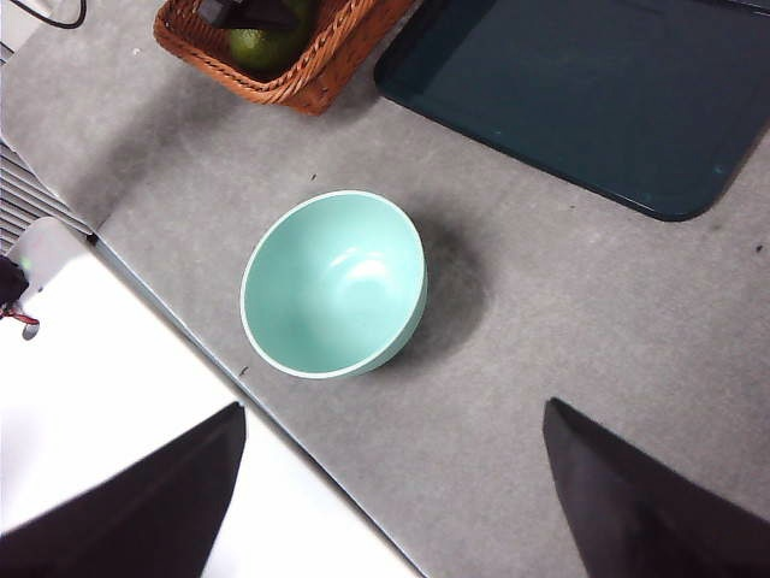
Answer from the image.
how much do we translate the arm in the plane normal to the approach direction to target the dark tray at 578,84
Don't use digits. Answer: Right: twelve centimetres / up: seven centimetres.
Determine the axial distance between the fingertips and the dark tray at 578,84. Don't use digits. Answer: Twenty-nine centimetres.
